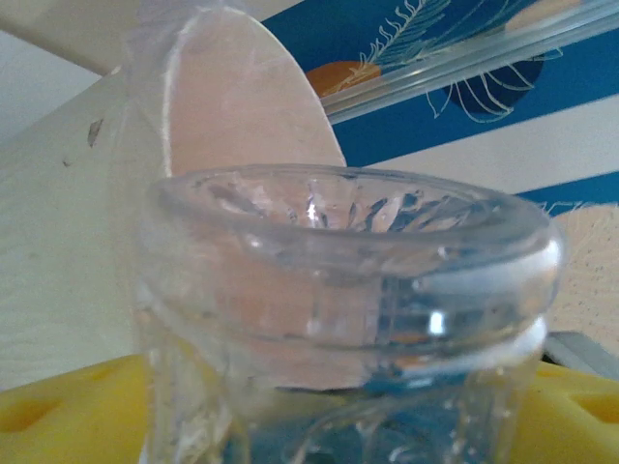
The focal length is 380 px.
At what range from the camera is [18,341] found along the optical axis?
220 mm

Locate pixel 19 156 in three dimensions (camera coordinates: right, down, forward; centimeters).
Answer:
(-16.6, -4.3, 21.5)

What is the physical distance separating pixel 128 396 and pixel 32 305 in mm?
164

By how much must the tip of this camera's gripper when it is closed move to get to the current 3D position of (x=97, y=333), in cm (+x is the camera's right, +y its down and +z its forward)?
(-10.4, 1.4, 8.8)

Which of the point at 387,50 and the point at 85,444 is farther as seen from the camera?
the point at 387,50

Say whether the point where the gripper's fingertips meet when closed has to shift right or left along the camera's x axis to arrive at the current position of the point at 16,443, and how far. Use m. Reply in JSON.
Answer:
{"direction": "left", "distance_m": 0.046}

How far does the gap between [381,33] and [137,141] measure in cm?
48.6

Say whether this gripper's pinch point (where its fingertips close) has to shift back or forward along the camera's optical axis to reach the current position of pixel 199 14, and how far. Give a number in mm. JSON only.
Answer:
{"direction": "forward", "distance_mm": 94}

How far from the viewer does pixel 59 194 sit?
0.180 meters

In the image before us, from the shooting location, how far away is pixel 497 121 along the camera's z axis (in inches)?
24.43

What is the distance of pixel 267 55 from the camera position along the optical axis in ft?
0.942

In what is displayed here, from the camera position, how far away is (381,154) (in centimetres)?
69.5

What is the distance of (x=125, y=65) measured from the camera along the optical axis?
177 millimetres

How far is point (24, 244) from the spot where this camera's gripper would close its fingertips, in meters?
0.183

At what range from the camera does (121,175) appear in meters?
0.155

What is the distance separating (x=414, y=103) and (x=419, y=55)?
0.275ft

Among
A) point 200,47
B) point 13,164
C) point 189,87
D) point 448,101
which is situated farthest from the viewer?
point 448,101

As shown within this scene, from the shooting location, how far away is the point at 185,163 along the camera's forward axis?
381 millimetres

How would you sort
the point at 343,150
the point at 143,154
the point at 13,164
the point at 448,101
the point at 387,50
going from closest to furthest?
the point at 143,154, the point at 13,164, the point at 387,50, the point at 448,101, the point at 343,150

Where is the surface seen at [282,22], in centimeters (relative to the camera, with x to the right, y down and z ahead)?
(-3.4, -26.2, 47.4)

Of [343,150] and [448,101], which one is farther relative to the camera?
[343,150]

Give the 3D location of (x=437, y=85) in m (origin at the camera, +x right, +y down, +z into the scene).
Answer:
(0.220, -0.252, 0.653)

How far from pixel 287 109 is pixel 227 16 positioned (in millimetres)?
130

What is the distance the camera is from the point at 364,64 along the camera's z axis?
61.0cm

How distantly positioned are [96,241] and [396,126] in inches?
23.94

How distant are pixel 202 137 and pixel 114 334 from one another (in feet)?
0.783

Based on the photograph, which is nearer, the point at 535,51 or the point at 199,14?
the point at 199,14
